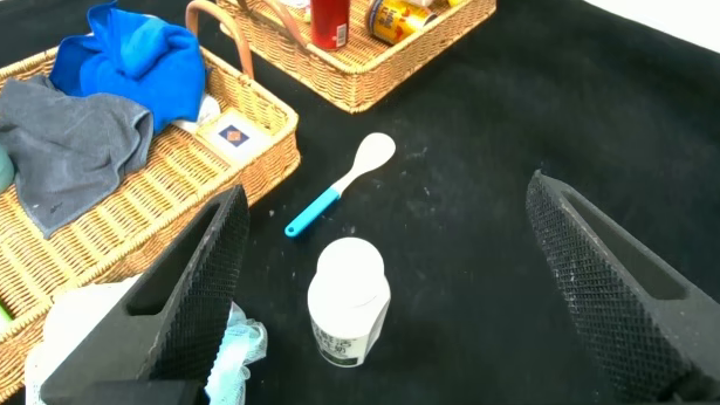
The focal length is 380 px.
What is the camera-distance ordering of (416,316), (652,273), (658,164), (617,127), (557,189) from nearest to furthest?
(652,273), (557,189), (416,316), (658,164), (617,127)

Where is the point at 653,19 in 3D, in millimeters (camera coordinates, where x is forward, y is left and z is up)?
(657, -510, 318)

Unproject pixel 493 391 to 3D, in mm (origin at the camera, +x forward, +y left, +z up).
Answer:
(323, -115, -163)

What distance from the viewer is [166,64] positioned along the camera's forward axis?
41.3 cm

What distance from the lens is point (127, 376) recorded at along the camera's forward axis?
0.062 m

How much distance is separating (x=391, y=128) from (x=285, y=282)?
0.806 feet

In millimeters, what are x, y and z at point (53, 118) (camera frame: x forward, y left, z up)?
(418, 345, 94)

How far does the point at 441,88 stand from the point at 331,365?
40.3 cm

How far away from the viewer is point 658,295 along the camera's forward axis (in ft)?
0.257

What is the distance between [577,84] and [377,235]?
0.405 metres

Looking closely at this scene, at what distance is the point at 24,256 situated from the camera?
0.365 m

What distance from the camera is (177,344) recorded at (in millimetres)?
74

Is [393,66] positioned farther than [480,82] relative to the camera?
No

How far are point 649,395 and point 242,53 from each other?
0.441 m

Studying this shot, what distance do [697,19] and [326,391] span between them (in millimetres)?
800

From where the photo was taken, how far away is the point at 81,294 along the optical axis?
0.838ft

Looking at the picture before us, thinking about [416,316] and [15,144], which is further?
[15,144]

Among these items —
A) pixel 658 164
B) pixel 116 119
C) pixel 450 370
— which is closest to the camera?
pixel 450 370

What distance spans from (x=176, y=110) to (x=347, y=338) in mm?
315

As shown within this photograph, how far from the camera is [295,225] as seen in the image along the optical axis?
38.9 centimetres

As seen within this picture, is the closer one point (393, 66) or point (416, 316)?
point (416, 316)

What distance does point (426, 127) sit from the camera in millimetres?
502

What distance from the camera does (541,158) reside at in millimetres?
480
